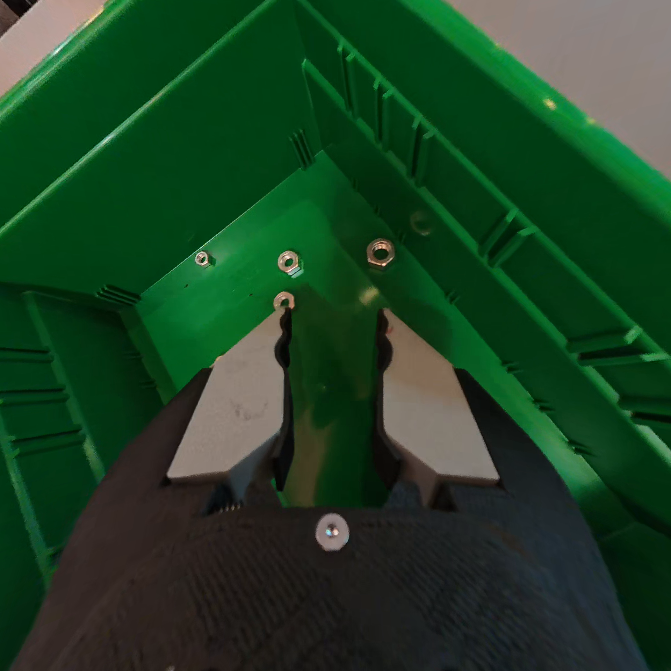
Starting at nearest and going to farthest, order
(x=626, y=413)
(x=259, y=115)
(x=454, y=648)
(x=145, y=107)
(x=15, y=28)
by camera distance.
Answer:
1. (x=454, y=648)
2. (x=626, y=413)
3. (x=145, y=107)
4. (x=259, y=115)
5. (x=15, y=28)

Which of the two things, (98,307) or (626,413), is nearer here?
(626,413)

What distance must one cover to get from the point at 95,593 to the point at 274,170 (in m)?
0.202

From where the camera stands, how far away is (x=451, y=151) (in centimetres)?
9.4

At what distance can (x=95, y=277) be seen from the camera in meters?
0.173

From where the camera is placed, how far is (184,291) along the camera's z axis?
0.196m

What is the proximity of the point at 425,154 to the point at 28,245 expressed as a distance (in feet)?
0.623

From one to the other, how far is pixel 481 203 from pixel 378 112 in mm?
58

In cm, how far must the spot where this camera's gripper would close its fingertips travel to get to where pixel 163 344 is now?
12.5

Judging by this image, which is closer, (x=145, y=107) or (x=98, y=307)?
(x=145, y=107)

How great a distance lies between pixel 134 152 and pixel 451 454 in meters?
0.182

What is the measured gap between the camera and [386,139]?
120mm

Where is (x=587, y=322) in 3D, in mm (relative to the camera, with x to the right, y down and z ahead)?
(79, -4, 88)

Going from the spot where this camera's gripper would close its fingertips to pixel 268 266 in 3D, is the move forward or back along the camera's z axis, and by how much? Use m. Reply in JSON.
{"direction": "forward", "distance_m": 0.033}

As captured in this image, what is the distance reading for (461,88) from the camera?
78 millimetres

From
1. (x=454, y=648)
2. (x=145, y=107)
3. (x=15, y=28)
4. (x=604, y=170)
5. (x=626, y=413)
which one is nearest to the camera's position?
(x=454, y=648)

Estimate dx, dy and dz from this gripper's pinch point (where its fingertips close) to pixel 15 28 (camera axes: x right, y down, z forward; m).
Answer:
(-0.315, -0.289, 0.126)

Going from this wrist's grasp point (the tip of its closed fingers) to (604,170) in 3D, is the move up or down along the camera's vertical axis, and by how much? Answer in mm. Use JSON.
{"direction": "up", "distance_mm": 21}

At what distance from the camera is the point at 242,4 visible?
0.375 ft

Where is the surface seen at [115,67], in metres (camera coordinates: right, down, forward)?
(-0.086, -0.105, 0.110)

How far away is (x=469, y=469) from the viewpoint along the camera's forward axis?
0.064 metres

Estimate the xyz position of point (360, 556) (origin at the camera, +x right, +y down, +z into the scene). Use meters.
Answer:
(0.004, 0.037, 0.047)

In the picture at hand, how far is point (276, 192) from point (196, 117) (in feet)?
0.205

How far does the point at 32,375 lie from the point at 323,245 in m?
0.164

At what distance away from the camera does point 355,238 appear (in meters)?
0.176

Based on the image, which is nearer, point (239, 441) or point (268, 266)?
point (239, 441)

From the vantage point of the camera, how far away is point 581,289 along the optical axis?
82 millimetres
